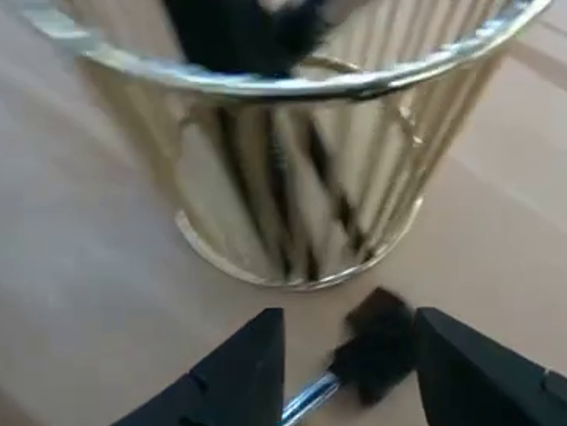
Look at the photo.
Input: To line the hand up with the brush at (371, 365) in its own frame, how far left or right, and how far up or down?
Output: right by 5 mm; down by 22 mm
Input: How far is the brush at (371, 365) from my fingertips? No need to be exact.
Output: 29 mm
